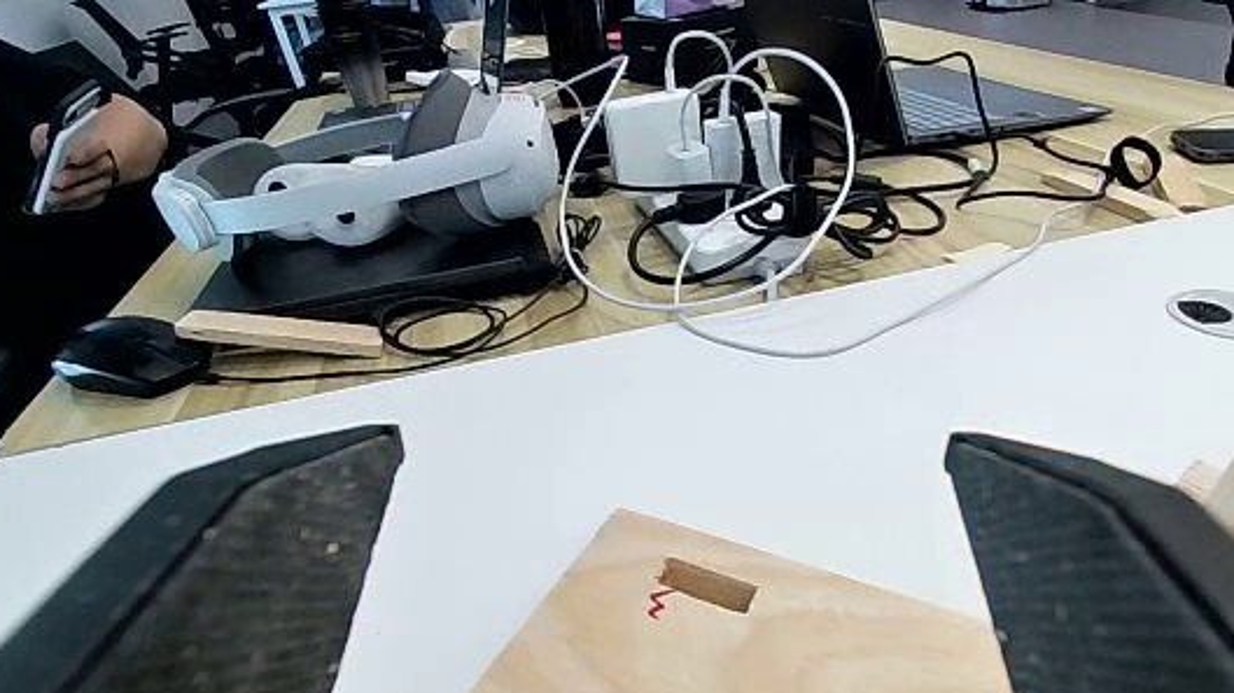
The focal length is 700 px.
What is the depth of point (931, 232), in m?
0.568
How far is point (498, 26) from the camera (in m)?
0.903
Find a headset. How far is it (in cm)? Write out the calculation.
Pixel: (470, 166)
Edge pixels: (179, 239), (547, 124)
Size in pixels = √((547 - 179)² + (239 - 124)²) = 386 px
Physical size ≈ 27.4 cm
Depth = focal length · physical size / size in pixels = 700 · 27.4 / 386 = 49.7 cm
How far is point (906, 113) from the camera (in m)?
0.811
